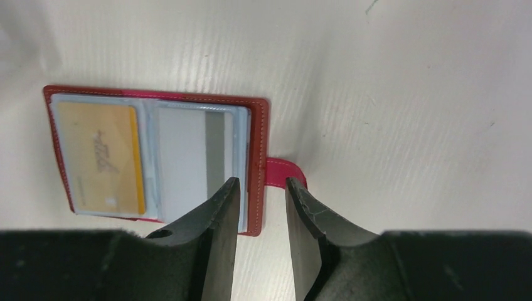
In a 1x2 grid whose cells are indexed by decreasing x, which cell contains the yellow-orange card at pixel (98, 130), column 1 or column 0?

column 1

Which of the image's two halves, right or left, should you print if you want the yellow-orange card at pixel (98, 130) in the print?

left

